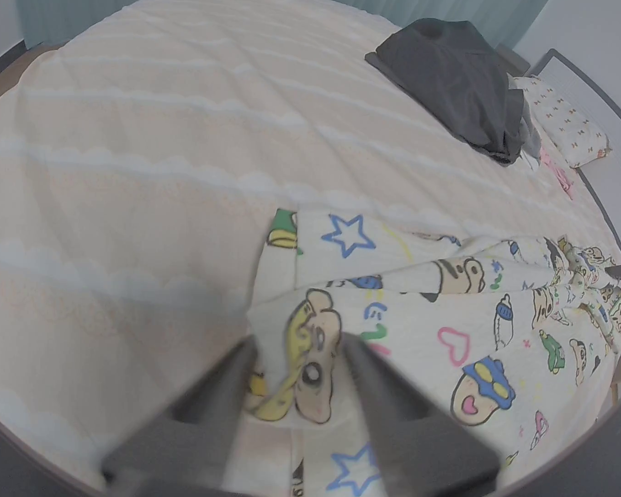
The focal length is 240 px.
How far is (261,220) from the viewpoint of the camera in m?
0.14

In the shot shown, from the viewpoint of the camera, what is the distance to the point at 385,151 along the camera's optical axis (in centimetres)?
20.8

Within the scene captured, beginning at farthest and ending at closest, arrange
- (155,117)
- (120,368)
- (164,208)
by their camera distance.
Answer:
(155,117), (164,208), (120,368)

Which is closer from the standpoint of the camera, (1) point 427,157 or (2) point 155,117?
(2) point 155,117

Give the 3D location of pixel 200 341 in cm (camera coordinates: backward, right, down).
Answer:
(-9.8, -4.9, 4.3)

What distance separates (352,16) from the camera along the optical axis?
529mm

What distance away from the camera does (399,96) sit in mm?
289

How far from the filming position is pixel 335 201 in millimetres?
157

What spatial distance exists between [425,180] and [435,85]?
201mm

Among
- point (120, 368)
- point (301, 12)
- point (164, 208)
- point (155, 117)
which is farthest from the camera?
point (301, 12)

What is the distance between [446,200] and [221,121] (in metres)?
0.21

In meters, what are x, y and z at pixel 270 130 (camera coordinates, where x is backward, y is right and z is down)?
(-0.171, -0.032, -0.093)

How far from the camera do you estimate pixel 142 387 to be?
80 mm

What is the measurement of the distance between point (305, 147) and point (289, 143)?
0.48 inches

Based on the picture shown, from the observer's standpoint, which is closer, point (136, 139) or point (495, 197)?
point (136, 139)

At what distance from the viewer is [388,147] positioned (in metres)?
0.21

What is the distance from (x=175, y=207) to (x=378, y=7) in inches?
62.39

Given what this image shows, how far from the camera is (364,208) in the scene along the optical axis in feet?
0.53

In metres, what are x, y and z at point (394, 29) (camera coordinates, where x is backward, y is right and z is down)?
(-0.643, 0.334, -0.816)

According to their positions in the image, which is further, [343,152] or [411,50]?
[411,50]

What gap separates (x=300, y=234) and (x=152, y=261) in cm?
7.5

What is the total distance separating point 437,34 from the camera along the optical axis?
0.861 feet

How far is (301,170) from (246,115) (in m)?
0.07
